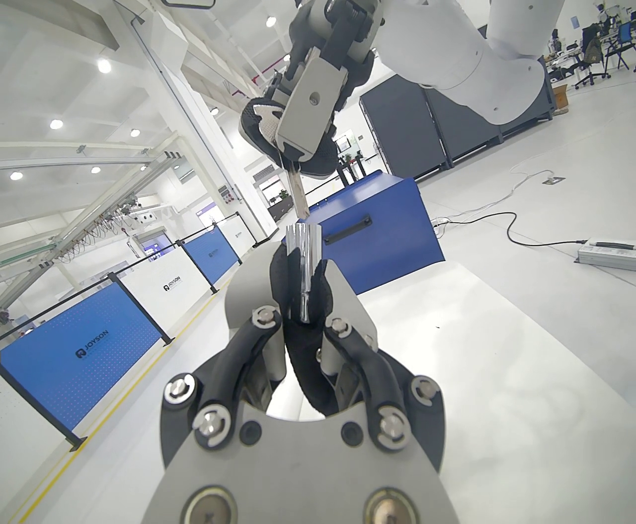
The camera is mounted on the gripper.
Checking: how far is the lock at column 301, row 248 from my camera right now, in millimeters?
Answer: 122 mm
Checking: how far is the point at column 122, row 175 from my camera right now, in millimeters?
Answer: 6295 mm
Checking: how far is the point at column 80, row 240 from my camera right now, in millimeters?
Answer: 5875 mm
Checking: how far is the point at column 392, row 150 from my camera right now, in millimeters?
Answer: 3690 mm
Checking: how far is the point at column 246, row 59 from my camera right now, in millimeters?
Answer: 6141 mm
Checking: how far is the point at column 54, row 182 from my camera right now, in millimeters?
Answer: 5039 mm
